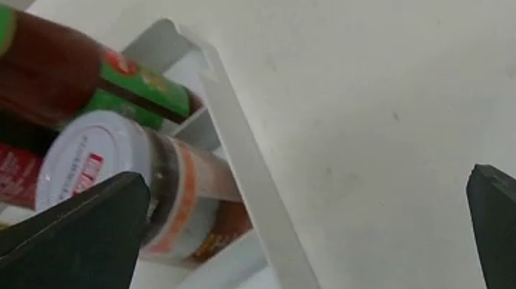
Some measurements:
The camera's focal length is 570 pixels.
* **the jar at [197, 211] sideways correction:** 2.1 inches to the left
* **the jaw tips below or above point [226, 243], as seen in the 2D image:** above
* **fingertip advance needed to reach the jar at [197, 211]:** 2.0 inches
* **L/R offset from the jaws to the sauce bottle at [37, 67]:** 5.0 inches to the left
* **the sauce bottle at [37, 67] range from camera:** 10.1 inches
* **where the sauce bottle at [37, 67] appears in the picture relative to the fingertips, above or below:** above
